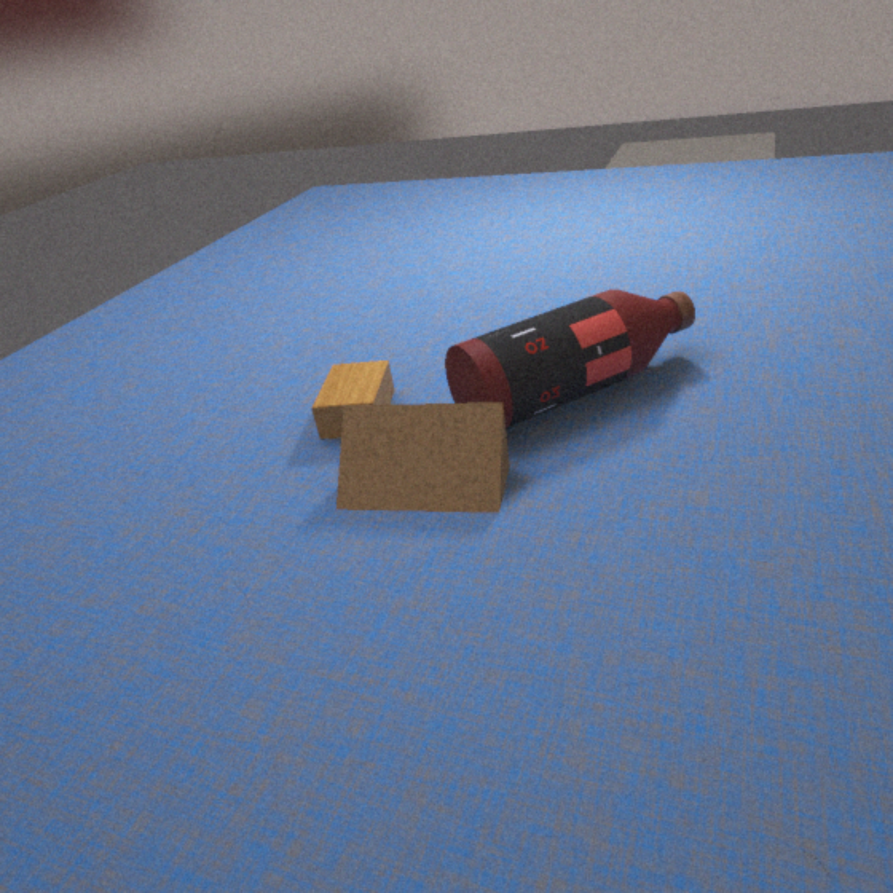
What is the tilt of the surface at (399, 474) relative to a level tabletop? About 45 deg.
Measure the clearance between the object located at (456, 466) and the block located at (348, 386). About 4 cm.
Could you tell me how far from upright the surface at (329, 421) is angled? About 0 deg.
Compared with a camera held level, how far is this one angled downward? About 33 deg.
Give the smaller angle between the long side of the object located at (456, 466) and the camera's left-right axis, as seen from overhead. About 12 deg.
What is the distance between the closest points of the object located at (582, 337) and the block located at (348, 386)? About 5 cm.
